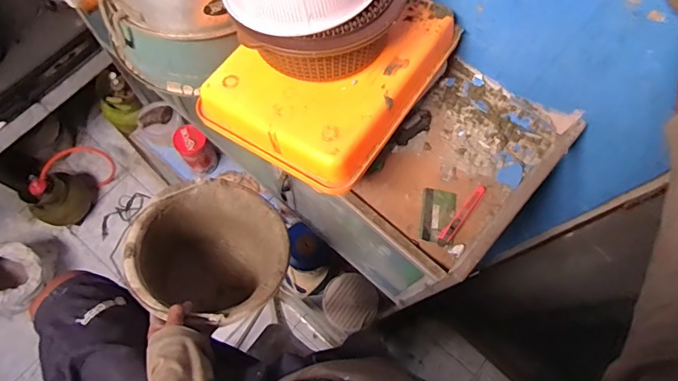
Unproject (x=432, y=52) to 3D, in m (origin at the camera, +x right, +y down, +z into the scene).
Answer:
(0.136, -0.202, 0.656)

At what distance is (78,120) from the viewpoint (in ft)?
7.99

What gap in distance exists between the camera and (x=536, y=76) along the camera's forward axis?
69.2 centimetres

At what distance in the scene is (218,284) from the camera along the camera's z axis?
84.0cm

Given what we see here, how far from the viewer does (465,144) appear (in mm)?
745

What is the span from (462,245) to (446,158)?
0.14 m

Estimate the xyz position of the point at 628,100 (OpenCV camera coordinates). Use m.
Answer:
(0.399, -0.123, 0.618)

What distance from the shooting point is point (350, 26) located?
20.90 inches

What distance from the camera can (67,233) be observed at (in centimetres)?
235.4

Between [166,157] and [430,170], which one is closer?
[430,170]

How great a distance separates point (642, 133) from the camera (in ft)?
2.08

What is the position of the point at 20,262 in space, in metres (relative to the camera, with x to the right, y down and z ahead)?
(-1.485, 0.336, 2.091)

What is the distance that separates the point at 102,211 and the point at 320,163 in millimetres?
2196

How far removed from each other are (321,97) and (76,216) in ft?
7.14

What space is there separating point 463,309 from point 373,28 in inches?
73.61

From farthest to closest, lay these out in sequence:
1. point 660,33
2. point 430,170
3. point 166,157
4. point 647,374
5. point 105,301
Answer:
point 166,157 → point 430,170 → point 105,301 → point 660,33 → point 647,374

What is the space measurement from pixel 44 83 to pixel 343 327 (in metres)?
1.60

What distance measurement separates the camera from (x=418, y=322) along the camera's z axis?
2.28 metres

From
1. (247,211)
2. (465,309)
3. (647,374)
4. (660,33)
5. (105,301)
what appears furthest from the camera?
(465,309)

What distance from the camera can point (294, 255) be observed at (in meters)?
1.24

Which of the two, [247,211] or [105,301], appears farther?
[247,211]

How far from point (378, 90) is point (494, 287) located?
1.59m

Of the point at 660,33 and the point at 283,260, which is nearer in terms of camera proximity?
the point at 660,33
